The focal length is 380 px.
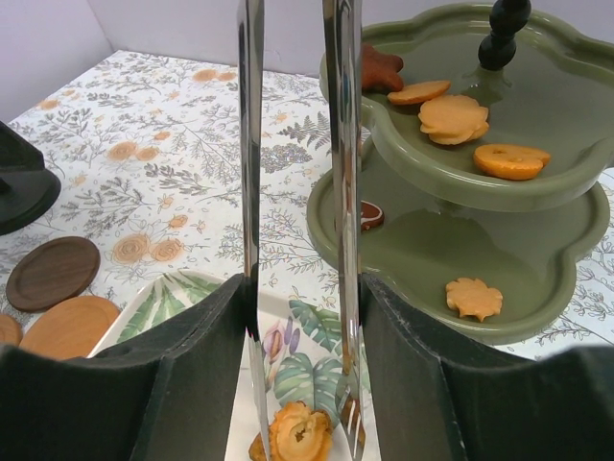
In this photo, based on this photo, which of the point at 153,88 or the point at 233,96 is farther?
the point at 153,88

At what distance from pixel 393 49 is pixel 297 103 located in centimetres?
23.9

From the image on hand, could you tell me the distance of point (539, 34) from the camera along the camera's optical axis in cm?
31.2

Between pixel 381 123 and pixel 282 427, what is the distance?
205 millimetres

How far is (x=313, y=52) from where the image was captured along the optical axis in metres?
0.547

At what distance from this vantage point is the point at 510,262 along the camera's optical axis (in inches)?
12.94

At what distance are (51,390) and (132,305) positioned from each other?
0.315 metres

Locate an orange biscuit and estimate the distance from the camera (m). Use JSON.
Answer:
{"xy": [300, 434], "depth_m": 0.240}

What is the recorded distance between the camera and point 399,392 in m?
0.085

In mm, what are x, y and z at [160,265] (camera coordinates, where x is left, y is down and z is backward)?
(146, 31, -374)

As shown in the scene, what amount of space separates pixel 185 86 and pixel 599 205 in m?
0.568

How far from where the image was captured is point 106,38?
714 millimetres

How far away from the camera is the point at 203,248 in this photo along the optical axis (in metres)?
0.382

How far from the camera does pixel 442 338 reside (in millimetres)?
84

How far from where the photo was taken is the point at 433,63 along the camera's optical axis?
29.3cm

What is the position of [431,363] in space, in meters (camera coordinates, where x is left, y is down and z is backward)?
(-0.021, 0.022, -0.065)

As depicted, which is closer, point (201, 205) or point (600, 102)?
point (600, 102)

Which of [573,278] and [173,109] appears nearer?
[573,278]
